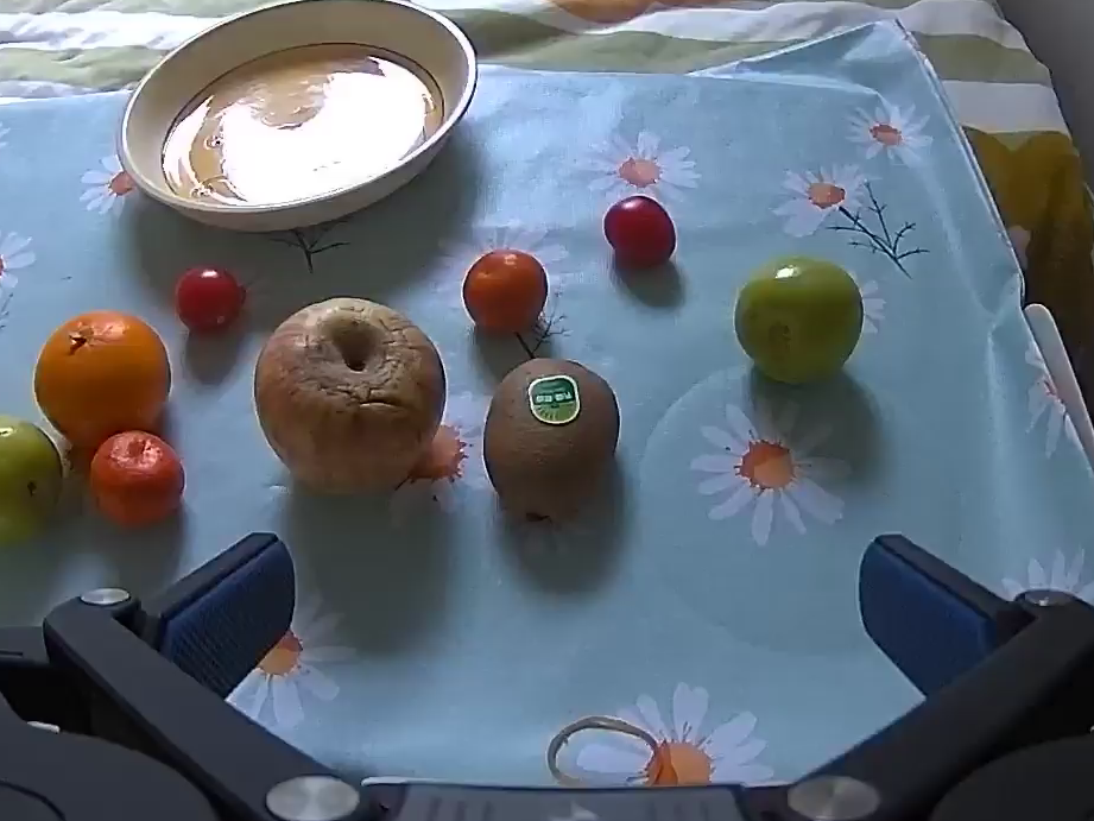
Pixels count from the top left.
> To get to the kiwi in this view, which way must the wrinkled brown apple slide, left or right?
right
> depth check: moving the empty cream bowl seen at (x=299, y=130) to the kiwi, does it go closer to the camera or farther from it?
closer
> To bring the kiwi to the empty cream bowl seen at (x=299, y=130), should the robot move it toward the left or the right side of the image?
left
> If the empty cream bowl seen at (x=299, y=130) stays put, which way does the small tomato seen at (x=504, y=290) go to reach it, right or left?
left
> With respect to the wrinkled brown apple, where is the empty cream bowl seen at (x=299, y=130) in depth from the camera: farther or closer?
farther
